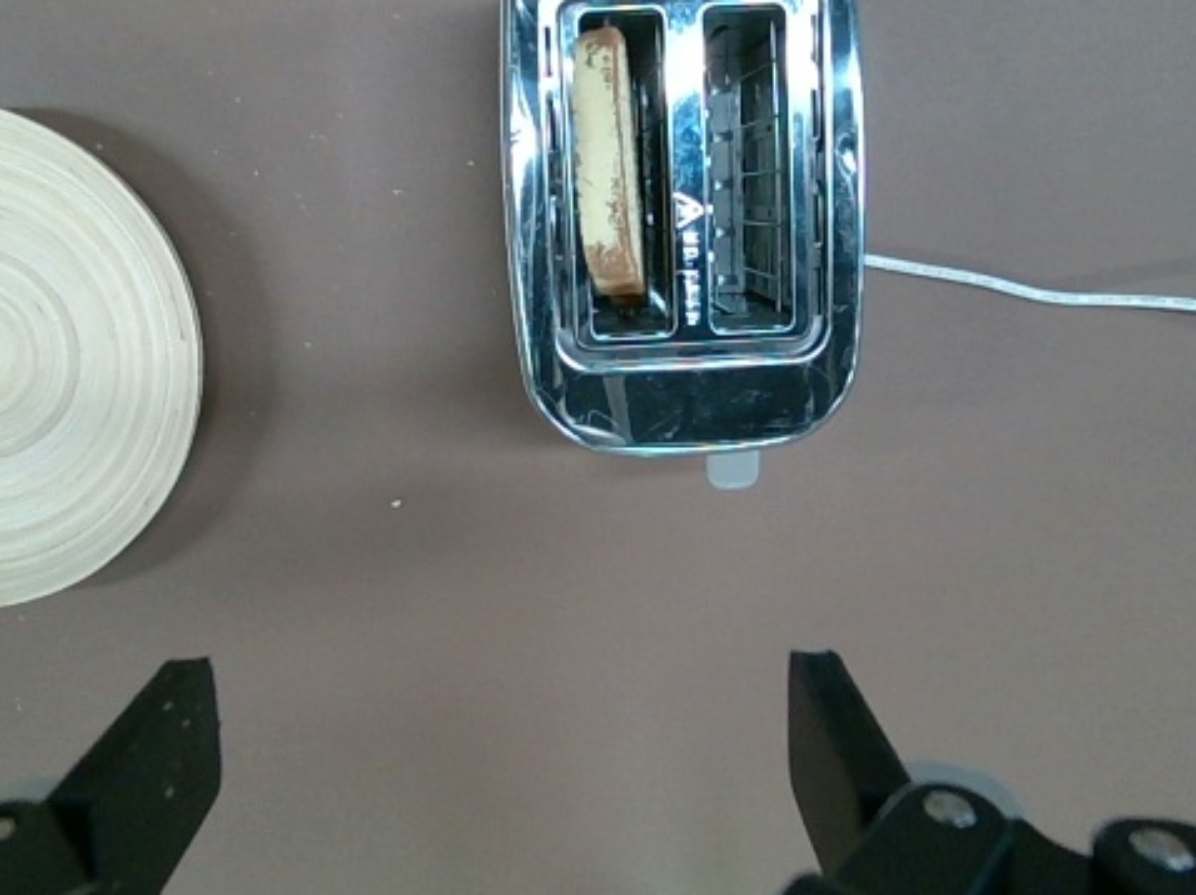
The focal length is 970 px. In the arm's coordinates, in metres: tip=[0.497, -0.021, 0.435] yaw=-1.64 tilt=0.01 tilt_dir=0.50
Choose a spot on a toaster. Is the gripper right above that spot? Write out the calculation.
Toaster: at (681, 88)
Going straight down, the gripper lands at: (541, 392)
Error right in the image ≈ 0.061 m
Error up in the image ≈ 0.130 m
Image right, in the arm's axes = (cos(yaw), sin(yaw)) = (cos(-1.64), sin(-1.64)) = (-0.069, -0.998)
Image up, in the arm's axes = (-sin(yaw), cos(yaw)) = (0.998, -0.069)
Move = error right × image right + error up × image up = 0.061 × (-0.069, -0.998) + 0.130 × (0.998, -0.069) = (0.126, -0.070) m
Target = tip + move = (0.497, -0.021) + (0.126, -0.070) = (0.623, -0.091) m
Distance to move = √(0.126² + (-0.070)²) = 0.144 m
Lined up (within 0.02 m)? 0.144 ≥ 0.02, so no
